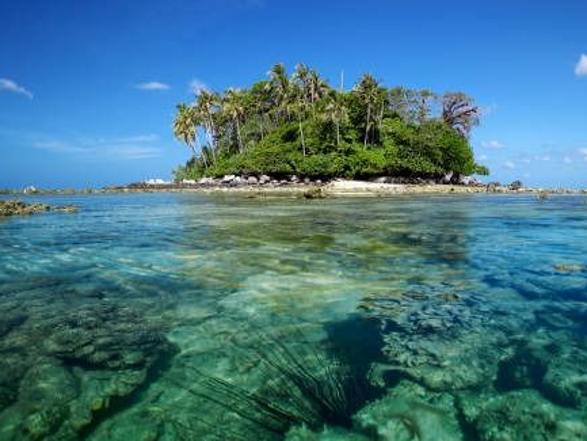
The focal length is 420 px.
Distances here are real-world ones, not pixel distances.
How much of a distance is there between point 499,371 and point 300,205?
2201 centimetres

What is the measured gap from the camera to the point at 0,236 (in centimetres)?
1235

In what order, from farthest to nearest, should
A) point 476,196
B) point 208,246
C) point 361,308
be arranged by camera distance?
1. point 476,196
2. point 208,246
3. point 361,308

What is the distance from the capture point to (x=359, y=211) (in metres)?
20.5

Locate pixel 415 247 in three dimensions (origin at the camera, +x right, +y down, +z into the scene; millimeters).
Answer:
(2792, 616, 9501)

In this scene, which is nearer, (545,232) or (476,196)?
(545,232)

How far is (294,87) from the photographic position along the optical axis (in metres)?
64.6

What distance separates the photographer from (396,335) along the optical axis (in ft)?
13.7

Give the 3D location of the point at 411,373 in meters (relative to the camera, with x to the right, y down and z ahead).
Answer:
(0.97, 1.25, 3.39)

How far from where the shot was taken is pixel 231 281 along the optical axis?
6591 mm

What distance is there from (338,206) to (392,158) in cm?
3341

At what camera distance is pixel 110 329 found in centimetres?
460

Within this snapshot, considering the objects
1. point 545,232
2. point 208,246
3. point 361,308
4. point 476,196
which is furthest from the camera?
point 476,196

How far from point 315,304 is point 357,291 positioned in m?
0.81

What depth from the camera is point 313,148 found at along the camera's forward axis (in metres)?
58.8

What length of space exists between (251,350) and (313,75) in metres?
65.2

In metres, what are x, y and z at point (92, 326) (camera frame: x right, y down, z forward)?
(-2.16, 1.15, 4.69)

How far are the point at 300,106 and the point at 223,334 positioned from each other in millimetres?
60593

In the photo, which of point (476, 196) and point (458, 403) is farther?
point (476, 196)

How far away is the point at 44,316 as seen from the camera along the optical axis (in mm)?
5017

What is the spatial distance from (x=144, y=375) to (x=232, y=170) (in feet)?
195

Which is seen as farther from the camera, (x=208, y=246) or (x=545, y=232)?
(x=545, y=232)

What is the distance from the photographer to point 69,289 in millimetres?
6323
